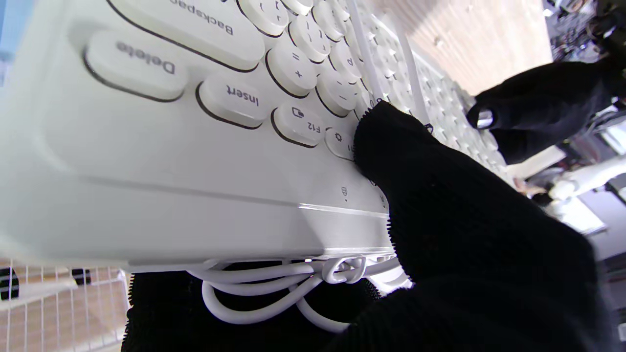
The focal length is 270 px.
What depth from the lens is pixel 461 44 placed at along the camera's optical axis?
14.02 inches

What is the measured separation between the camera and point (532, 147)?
9.64 inches

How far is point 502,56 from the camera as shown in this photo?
414 millimetres

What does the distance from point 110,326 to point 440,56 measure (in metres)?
0.643

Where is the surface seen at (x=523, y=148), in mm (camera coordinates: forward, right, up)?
(247, 204, 27)

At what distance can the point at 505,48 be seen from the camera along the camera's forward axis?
39.9cm

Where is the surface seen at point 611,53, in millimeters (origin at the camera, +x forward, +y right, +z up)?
(208, 245, 99)

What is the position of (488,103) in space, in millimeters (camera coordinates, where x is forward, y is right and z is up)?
(219, 152, 61)

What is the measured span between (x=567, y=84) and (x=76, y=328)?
0.675 m

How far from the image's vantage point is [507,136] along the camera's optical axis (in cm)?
25.0

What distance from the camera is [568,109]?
0.722 feet

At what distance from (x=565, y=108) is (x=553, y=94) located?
0.015 metres

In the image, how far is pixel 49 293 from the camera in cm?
41.3

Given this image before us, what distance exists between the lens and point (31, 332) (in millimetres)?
378

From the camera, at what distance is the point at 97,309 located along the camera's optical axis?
1.406 ft
